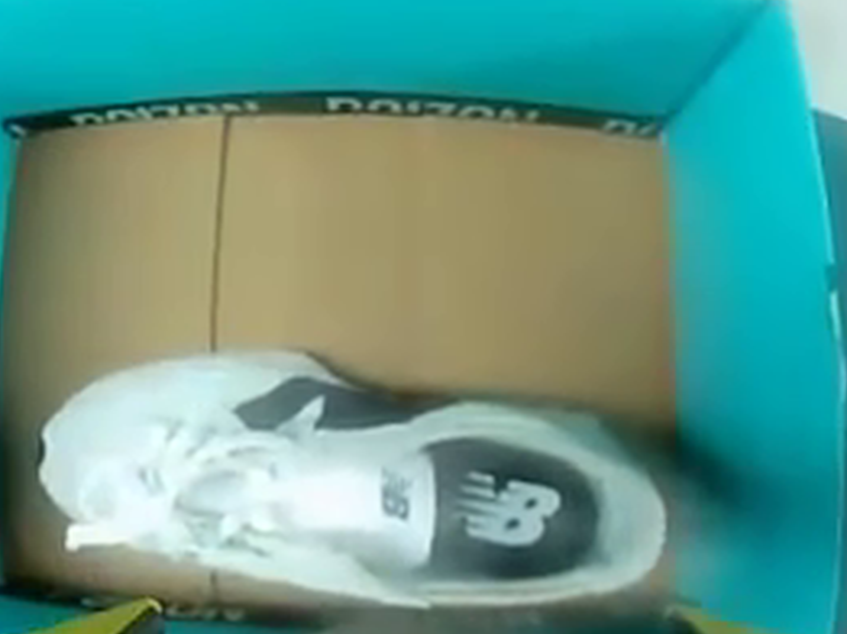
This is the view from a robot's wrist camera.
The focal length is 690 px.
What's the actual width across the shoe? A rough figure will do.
86 mm
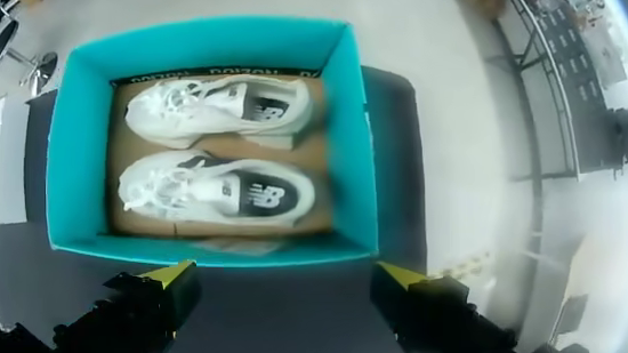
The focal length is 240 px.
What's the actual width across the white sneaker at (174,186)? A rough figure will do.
76 mm
